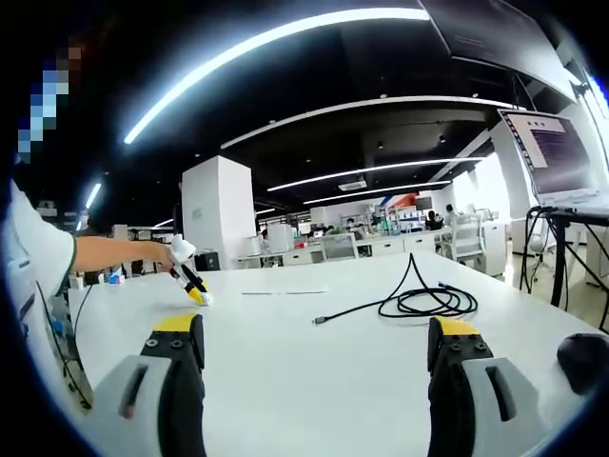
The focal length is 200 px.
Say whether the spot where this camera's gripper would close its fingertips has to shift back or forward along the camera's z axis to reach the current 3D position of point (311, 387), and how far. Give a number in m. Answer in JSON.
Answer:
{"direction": "forward", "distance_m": 0.042}

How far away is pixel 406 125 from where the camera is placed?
3246 mm

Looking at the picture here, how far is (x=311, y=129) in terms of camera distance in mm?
3276

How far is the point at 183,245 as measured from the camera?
1.617 feet

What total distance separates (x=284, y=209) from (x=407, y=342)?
544.8cm

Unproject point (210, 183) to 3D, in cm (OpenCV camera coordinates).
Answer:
(-183.7, -86.2, 312.4)

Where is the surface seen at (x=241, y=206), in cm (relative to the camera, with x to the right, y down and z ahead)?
(-139.7, -49.4, 359.8)

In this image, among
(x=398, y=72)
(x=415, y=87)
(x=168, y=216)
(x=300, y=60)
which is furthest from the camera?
(x=168, y=216)

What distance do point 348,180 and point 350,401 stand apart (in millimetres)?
5701

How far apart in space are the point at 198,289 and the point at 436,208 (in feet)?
22.408

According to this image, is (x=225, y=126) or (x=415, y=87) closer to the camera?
(x=415, y=87)

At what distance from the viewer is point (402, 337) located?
242mm

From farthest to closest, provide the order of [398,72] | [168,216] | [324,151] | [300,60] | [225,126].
[168,216] → [324,151] → [225,126] → [398,72] → [300,60]

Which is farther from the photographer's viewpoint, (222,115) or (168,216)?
(168,216)

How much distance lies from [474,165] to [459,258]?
462.4cm

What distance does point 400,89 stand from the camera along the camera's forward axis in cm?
228.6

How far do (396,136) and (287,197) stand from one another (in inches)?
131.11

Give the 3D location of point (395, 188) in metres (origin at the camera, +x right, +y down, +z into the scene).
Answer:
(2.488, -1.376, 5.813)

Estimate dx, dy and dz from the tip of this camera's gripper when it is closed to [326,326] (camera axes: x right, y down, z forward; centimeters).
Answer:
(1.0, 11.4, 20.7)

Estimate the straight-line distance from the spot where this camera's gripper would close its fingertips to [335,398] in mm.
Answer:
110

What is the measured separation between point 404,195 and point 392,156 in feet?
5.039

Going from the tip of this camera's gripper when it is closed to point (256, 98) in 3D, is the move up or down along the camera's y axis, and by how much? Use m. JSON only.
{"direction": "up", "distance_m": 1.914}

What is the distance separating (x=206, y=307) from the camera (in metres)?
0.492

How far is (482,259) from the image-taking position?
1.945 metres

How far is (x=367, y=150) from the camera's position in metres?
4.276

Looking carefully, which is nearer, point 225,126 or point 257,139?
point 225,126

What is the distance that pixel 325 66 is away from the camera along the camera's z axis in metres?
1.867
